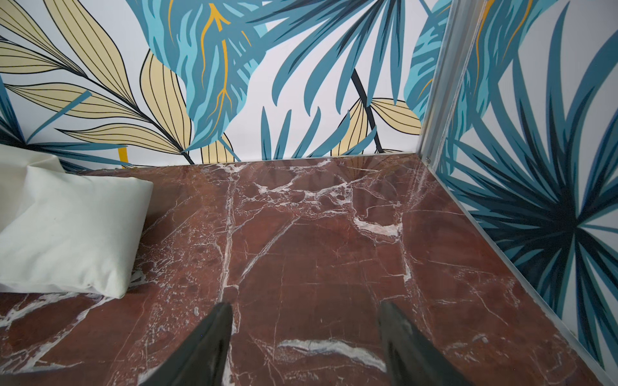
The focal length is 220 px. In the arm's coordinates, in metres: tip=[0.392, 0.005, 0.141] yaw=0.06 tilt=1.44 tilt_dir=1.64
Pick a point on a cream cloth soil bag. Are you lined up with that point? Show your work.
Cream cloth soil bag: at (71, 220)
Where the gripper would land if lowered vertically: below the picture
Offset right in the picture ≈ -0.247 m
Offset up in the picture ≈ 0.118 m
Picture right, in the arm's axes = (cos(yaw), sin(yaw)) = (cos(0.06), sin(0.06)) = (0.998, 0.060)
Picture up, in the arm's axes = (-sin(yaw), cos(yaw)) = (-0.060, 0.998)
Move = offset right × picture right + offset up × picture up = -0.247 × (0.998, 0.060) + 0.118 × (-0.060, 0.998) = (-0.254, 0.103) m
New position = tip + move = (0.392, 0.005) + (-0.254, 0.103) = (0.138, 0.108) m
Length of the move = √((-0.254)² + 0.103²) = 0.274 m
Lined up (within 0.02 m)? 0.274 ≥ 0.02, so no
